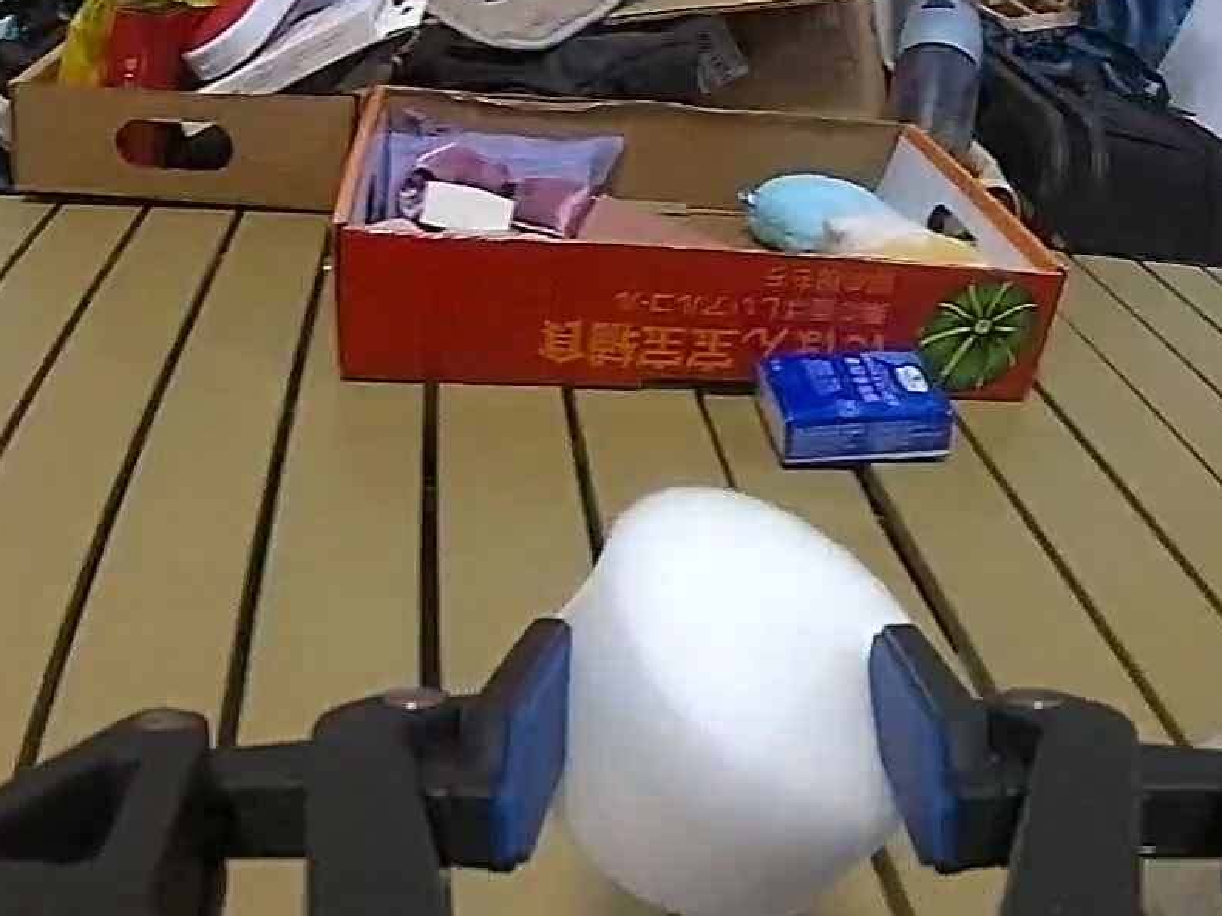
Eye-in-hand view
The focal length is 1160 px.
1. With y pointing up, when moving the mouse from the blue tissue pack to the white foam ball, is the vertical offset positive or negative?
negative
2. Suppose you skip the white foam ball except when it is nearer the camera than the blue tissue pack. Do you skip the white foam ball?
no
